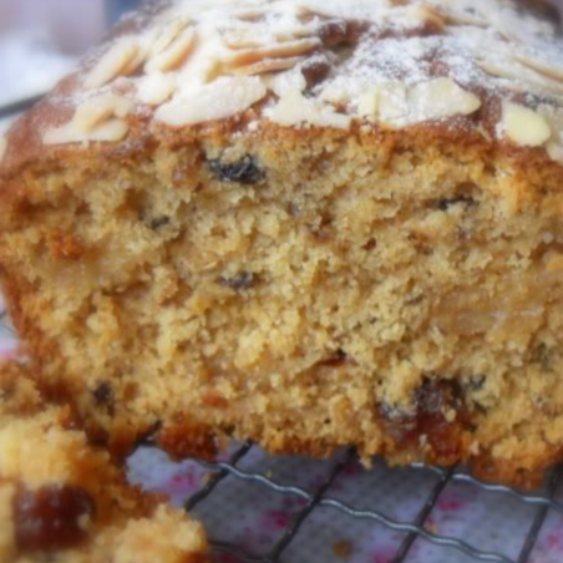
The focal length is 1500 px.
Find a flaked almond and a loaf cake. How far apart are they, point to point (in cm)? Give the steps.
Flaked almond: pixel (213, 101), depth ≈ 24.0 cm
Loaf cake: pixel (328, 217), depth ≈ 24.6 cm
Offset across the image ≈ 2.6 cm
Depth offset = 24.6 - 24.0 = 0.6 cm
Total distance = sqrt(offset across the image^2 + depth offset^2) = sqrt(2.6^2 + 0.6^2) = 2.7 cm
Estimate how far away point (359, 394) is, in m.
0.26
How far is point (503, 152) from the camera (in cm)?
23.6
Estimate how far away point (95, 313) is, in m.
0.26
